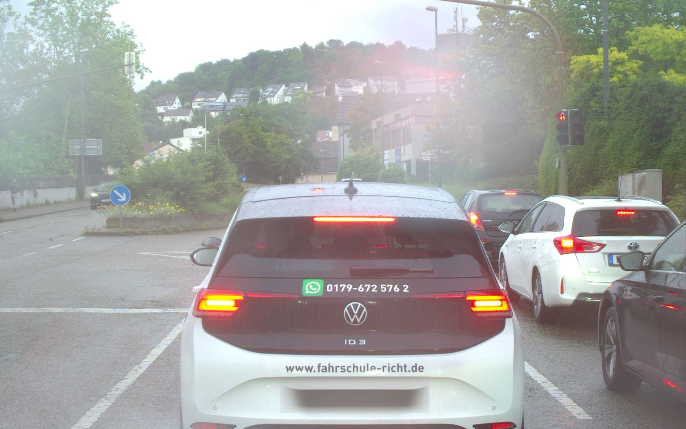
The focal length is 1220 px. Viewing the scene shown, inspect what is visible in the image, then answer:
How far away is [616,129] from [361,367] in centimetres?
2699

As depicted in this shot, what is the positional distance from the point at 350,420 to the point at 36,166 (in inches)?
2675

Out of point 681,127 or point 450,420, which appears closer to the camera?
point 450,420

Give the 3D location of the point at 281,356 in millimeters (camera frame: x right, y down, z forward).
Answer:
(-280, 683, 5745)

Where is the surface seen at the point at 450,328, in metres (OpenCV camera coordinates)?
(0.52, 0.55, 5.75)

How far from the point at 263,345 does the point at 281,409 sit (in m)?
0.31

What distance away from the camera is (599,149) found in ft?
106

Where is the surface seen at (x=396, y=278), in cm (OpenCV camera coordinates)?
(26, 32, 576)

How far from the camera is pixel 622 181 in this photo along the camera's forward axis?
30.3m

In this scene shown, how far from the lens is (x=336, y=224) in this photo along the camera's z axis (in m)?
5.88

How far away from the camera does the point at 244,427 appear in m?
5.74

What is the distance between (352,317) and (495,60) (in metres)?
53.0

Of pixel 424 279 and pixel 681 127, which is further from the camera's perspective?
pixel 681 127

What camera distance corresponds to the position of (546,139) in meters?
42.1

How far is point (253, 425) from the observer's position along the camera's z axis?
5760mm

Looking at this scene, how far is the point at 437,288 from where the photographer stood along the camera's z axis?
5948 millimetres

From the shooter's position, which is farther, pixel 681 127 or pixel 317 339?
pixel 681 127

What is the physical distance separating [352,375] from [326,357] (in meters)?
0.17

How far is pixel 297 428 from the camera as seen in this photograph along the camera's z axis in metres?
5.69

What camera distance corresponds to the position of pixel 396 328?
5.78 metres

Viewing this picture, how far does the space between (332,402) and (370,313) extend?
45 centimetres
